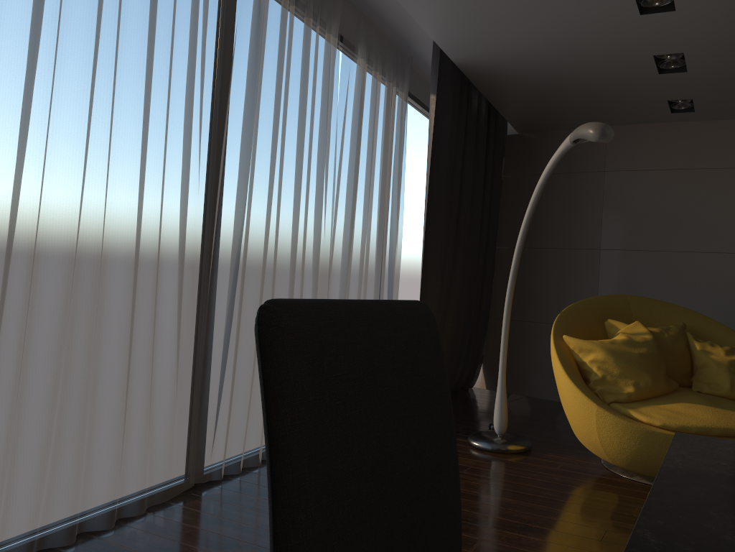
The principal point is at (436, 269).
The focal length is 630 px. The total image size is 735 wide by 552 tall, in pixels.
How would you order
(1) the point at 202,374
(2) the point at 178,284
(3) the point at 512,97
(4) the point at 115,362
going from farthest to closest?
(3) the point at 512,97
(1) the point at 202,374
(2) the point at 178,284
(4) the point at 115,362

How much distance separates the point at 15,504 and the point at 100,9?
5.46 ft

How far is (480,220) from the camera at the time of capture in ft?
17.9

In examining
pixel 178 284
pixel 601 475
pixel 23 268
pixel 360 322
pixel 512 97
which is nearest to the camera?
pixel 360 322

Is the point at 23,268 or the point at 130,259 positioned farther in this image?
the point at 130,259

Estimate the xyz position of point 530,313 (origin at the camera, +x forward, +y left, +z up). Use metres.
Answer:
(5.95, -0.88, -0.41)

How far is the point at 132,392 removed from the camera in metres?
2.47

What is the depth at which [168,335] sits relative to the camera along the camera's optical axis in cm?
259

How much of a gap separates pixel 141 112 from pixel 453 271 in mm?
3052

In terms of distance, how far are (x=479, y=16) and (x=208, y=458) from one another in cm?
269

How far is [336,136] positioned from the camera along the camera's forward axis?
12.5ft

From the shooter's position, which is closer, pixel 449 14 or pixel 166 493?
pixel 166 493

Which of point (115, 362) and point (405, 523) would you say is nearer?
point (405, 523)

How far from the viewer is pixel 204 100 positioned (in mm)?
2756

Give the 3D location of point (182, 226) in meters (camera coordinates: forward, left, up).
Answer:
(2.59, 1.04, 0.18)

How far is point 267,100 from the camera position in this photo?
10.4ft

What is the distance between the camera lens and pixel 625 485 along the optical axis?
10.9 feet

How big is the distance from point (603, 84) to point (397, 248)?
6.28 feet

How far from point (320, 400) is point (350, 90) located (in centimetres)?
366

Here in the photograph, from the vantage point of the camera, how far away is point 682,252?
17.4 ft

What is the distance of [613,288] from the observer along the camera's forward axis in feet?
18.1

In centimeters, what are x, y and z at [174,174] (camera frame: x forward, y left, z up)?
(259, 108, 39)

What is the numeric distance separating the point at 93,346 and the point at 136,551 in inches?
28.7
